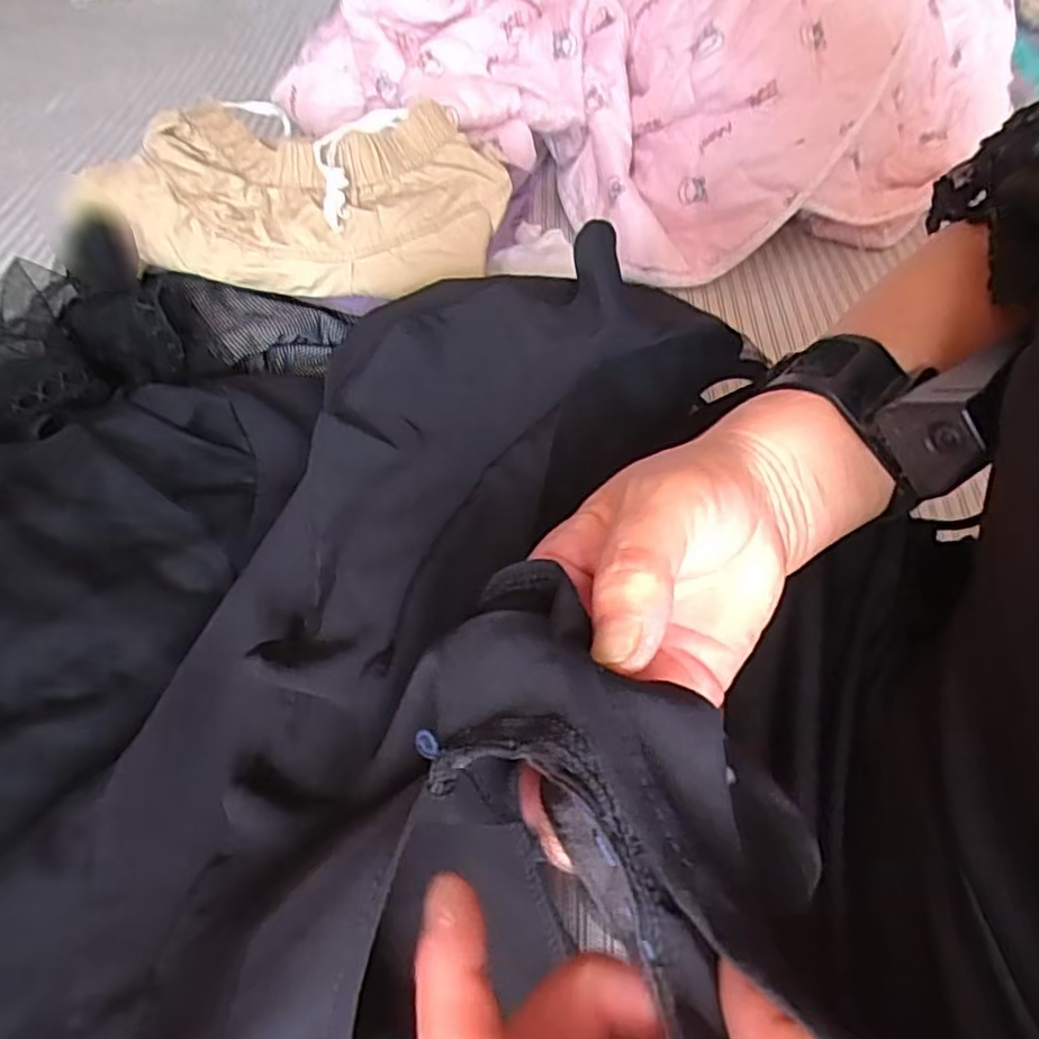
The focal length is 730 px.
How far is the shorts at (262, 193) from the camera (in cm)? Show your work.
Opposite edges: (66, 199), (509, 199)
Real size ≈ 30.8 cm
Size in pixels = 509 - 66 = 443 px
Depth = focal length · real size / size in pixels = 730 · 30.8 / 443 = 50.8 cm
